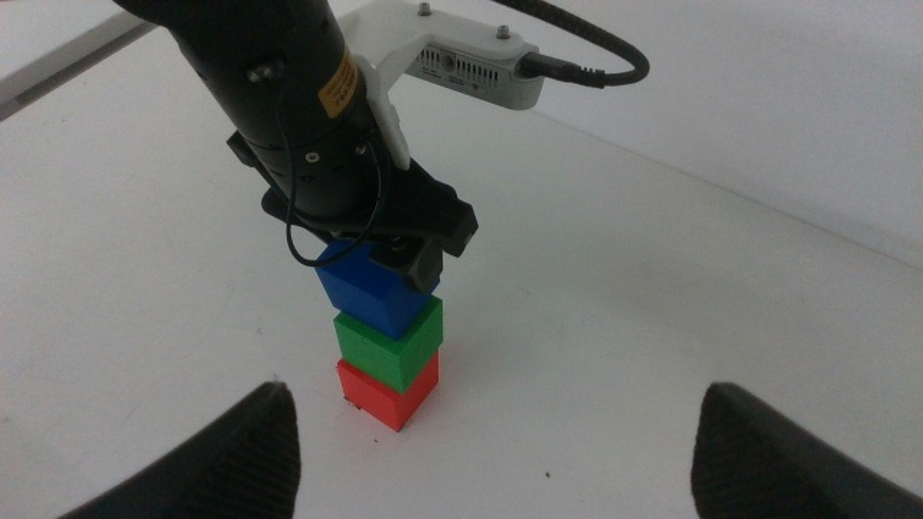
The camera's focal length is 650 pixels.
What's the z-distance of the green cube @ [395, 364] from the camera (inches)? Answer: 15.7
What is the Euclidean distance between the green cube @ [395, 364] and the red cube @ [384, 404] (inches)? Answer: 2.2
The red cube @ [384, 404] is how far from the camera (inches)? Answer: 17.3
